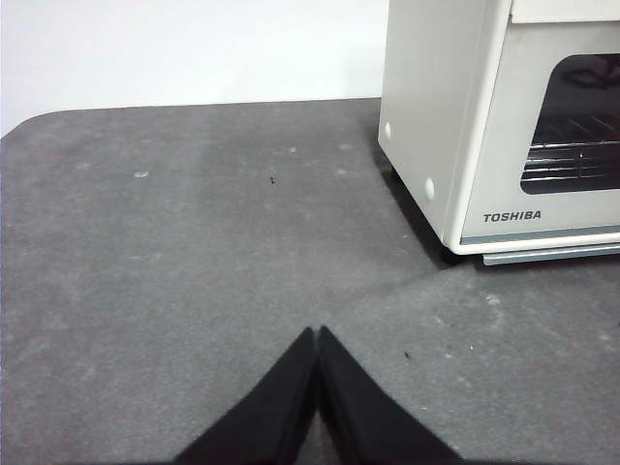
Q: From where the camera sits, does pixel (465, 203) lie nearer than pixel (401, 109)?
A: Yes.
Q: From where the camera sits, does pixel (107, 434) lie nearer than pixel (343, 414)?
A: No.
Q: From where the camera sits, does pixel (468, 341) lie nearer than pixel (45, 103)?
A: Yes.
Q: camera to pixel (448, 71) distance pls
Answer in centimetres.
A: 28.4
Q: How far does pixel (448, 71) sit from pixel (465, 203), in centimetres?
A: 8.6
Q: How far is it from pixel (343, 414) over to pixel (45, 103), in centimetres?
A: 73.1
